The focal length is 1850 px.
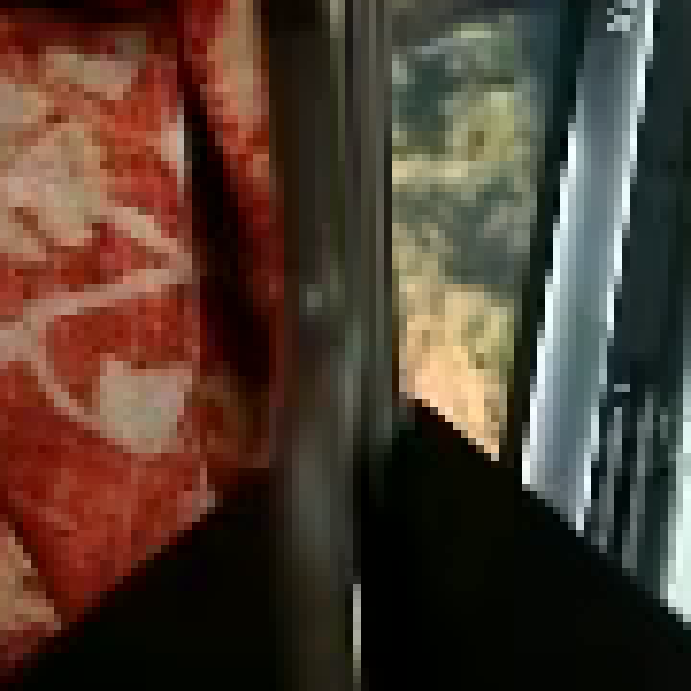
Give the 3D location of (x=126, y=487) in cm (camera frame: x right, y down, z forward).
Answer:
(-2.9, 1.9, 25.0)

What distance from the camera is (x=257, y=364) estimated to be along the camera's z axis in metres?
0.30

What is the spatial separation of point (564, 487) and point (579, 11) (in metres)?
0.09

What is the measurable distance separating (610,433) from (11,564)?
0.427 feet

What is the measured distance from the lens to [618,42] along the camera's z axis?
0.34 m

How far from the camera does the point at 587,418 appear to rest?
324 millimetres

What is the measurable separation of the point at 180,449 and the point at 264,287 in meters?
0.04

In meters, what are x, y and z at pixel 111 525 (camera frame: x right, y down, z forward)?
(-0.031, 0.024, 0.247)

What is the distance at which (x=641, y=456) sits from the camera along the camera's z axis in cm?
32.4

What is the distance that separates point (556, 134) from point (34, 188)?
0.11 metres

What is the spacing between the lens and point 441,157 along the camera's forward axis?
1.074 ft

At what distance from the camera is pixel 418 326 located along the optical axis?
0.32m

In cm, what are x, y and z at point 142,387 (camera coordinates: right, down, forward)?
(-2.8, 0.6, 25.6)

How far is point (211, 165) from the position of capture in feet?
0.96

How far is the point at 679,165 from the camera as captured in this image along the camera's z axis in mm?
334

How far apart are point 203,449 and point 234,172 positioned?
46mm

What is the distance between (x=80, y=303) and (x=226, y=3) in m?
0.06

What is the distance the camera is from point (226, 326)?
29.2cm
